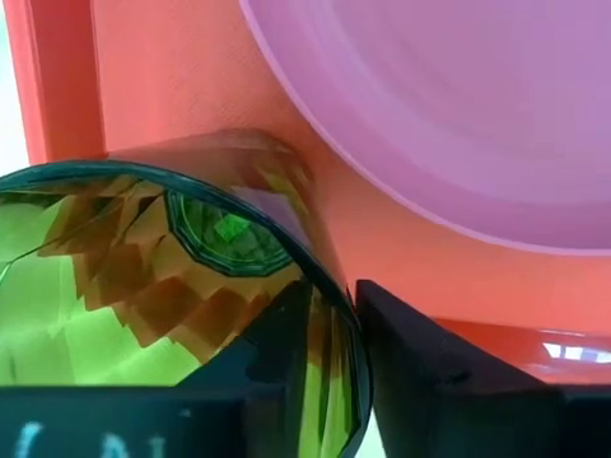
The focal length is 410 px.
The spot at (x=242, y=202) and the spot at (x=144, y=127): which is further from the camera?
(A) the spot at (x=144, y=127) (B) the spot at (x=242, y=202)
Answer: A
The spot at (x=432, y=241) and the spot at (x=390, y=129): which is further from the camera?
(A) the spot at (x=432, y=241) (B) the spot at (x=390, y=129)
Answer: A
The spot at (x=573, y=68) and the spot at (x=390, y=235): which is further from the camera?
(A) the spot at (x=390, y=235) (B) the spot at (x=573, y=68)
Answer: A
